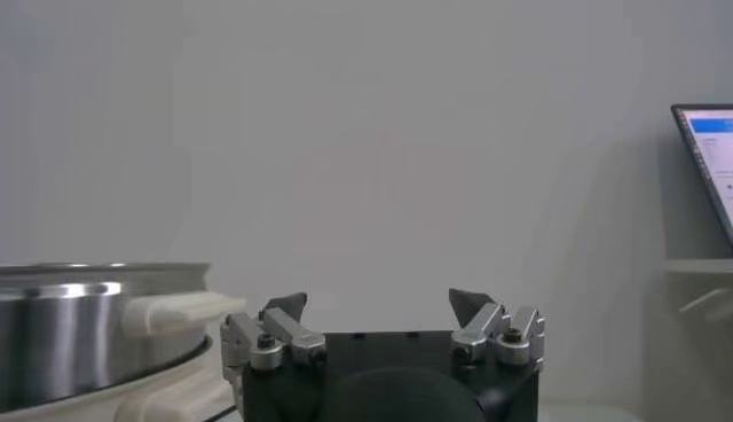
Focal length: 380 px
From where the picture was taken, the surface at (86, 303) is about 23.2 cm away.
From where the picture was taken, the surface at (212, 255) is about 62.6 cm away.
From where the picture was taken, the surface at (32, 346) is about 21.3 cm away.
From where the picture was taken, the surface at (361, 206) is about 64.4 cm away.
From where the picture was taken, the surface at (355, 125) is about 65.8 cm away.
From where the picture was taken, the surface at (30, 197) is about 62.1 cm away.
